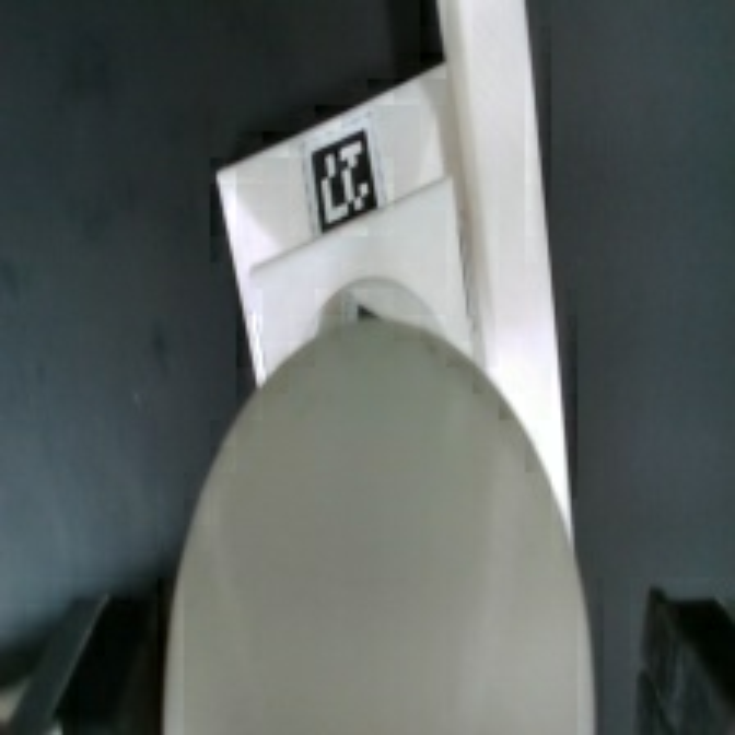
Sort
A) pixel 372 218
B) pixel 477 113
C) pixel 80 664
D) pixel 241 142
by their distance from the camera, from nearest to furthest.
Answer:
pixel 80 664 → pixel 372 218 → pixel 477 113 → pixel 241 142

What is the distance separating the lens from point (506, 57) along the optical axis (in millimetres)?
165

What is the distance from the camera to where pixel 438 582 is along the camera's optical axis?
7.3 cm

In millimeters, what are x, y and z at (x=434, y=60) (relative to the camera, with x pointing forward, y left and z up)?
(193, -23, 63)

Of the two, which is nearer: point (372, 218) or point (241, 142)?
point (372, 218)

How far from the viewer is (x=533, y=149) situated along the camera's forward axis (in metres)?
0.170

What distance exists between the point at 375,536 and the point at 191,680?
2.8 centimetres

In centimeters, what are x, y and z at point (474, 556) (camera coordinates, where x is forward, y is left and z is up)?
(7.4, -1.4, -1.6)

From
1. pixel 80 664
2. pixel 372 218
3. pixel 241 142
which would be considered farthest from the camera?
pixel 241 142

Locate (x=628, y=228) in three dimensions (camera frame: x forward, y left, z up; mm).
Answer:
(209, -102, 30)

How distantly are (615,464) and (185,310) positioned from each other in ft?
0.597

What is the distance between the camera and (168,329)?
20.1 centimetres

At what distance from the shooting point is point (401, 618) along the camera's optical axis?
7.3 cm

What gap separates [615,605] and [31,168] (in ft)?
0.849

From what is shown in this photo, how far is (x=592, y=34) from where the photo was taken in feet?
0.644

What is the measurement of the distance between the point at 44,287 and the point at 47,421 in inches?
1.20

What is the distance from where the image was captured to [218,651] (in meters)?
0.074

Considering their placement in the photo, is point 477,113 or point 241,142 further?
point 241,142

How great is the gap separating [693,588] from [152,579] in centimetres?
23.9

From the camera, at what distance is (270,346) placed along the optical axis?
0.140m

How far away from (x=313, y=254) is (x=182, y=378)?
9.2 cm

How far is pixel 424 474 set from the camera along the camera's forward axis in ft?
0.243

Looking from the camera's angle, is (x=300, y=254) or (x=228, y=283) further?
(x=228, y=283)
